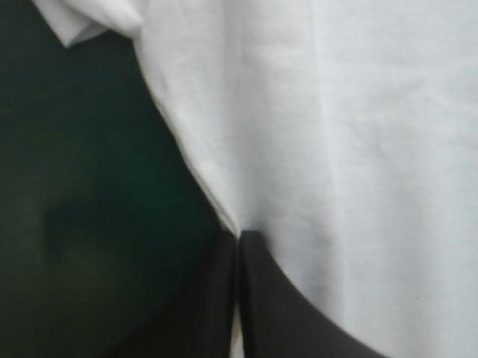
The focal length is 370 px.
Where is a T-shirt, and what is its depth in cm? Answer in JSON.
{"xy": [321, 117], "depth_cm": 11.3}
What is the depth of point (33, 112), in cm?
10.8
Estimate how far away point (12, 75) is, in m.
0.106
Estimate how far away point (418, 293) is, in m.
0.130
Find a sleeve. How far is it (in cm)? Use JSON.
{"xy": [77, 20], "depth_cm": 10.1}
